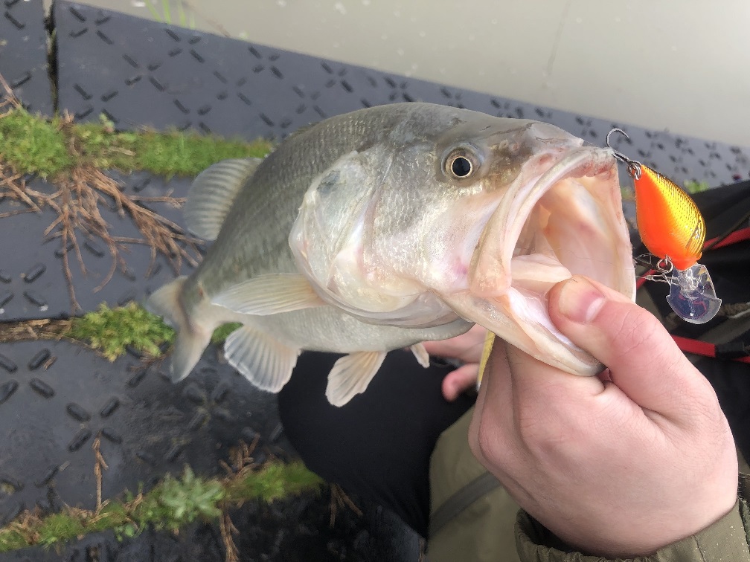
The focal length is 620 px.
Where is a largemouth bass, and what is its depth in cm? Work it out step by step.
Position in the image: (395, 242)
Edges: (148, 302), (620, 201)
Apparent size = sqrt((620 - 148)^2 + (302 - 201)^2) = 483 px
Real size ≈ 21.0 cm
Depth = focal length * real size / apparent size = 620 * 21.0 / 483 = 27.0 cm
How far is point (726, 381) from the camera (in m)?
0.326
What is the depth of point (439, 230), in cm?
24.4
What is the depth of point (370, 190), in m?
0.269
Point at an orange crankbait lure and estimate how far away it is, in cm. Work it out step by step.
Position in the image: (672, 240)
Edges: (620, 128), (706, 320)
Apparent size = sqrt((706 - 620)^2 + (320 - 128)^2) = 210 px
Real size ≈ 9.1 cm
Depth = focal length * real size / apparent size = 620 * 9.1 / 210 = 26.9 cm
